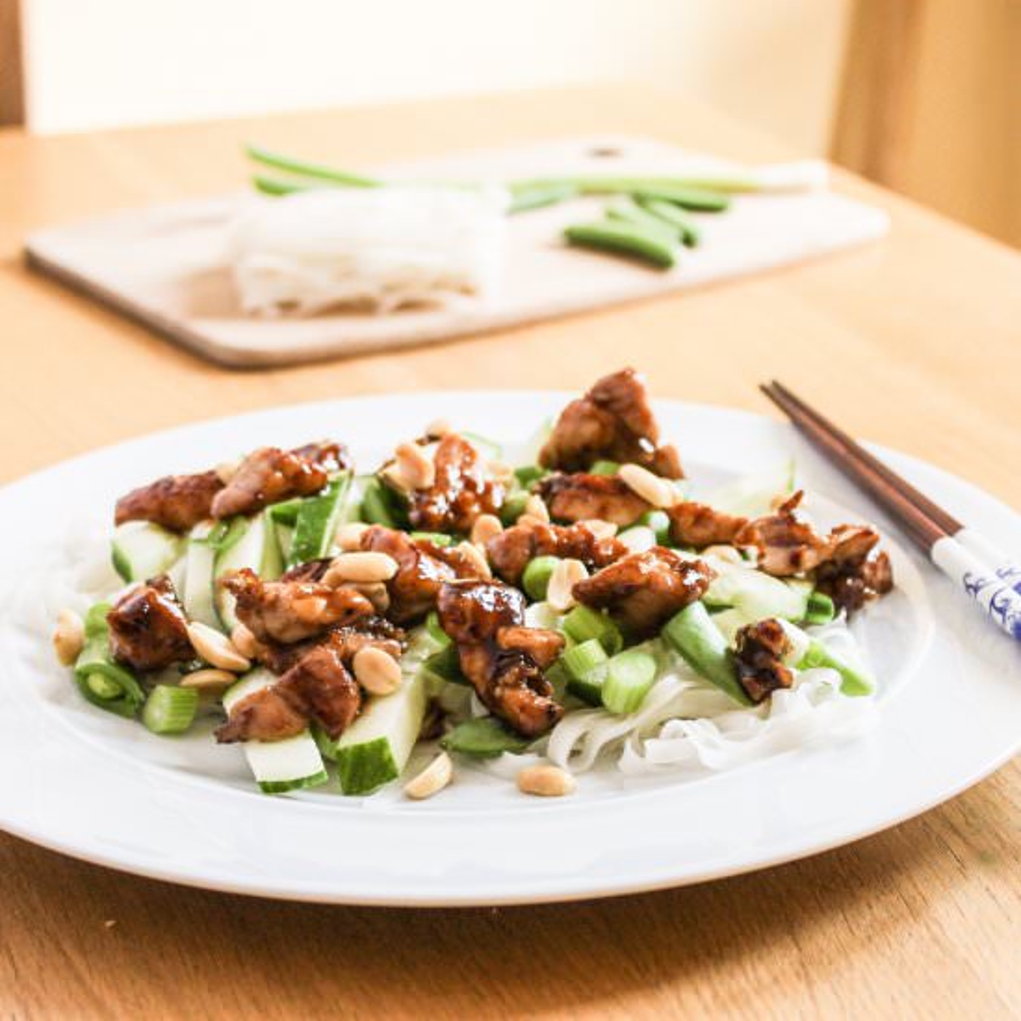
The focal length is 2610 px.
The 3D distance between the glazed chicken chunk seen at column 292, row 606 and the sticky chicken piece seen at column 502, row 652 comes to 2.2 inches.
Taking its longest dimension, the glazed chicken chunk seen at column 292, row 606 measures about 1.6 inches.
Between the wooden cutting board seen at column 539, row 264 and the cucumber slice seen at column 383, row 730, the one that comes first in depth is the cucumber slice.
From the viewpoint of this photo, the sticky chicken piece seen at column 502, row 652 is 25.7 inches away.
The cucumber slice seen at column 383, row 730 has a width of 0.6 inches.
